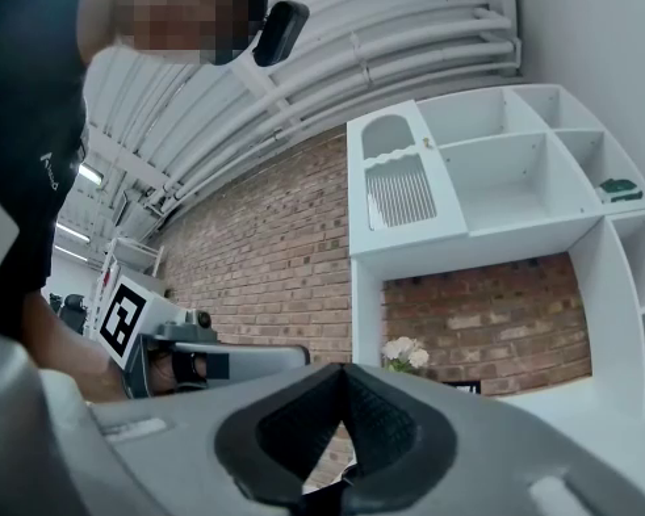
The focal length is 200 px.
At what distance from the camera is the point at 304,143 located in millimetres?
1597

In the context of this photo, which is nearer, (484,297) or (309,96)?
(484,297)

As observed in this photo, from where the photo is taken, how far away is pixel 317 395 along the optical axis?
3.13 inches

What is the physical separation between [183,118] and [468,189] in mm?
2736

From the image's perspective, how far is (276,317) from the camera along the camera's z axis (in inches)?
40.59

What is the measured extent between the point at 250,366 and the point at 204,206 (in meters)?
2.601

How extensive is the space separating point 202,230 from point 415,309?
6.969ft

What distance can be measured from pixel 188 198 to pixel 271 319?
2.497 meters

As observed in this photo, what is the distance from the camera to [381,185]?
0.580 meters

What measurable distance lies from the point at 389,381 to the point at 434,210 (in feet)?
1.633

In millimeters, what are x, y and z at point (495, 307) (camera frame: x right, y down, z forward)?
(605, 176, 536)

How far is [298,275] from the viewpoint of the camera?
1056 millimetres

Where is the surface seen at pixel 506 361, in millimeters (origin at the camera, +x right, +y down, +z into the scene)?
(606, 351, 454)

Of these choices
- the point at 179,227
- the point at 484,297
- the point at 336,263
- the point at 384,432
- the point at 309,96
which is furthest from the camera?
the point at 179,227

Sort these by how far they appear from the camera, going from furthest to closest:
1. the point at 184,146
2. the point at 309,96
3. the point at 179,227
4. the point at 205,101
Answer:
the point at 179,227, the point at 184,146, the point at 205,101, the point at 309,96

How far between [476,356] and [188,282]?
2175 millimetres

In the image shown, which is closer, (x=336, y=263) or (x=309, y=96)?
(x=336, y=263)

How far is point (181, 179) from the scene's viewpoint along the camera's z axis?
231.9 centimetres

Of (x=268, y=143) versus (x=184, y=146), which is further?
(x=184, y=146)

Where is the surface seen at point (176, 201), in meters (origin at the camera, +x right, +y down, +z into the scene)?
(-1.961, -0.752, 2.343)

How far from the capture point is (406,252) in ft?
1.639

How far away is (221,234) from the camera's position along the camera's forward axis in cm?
169.2

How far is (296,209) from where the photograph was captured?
50.10 inches
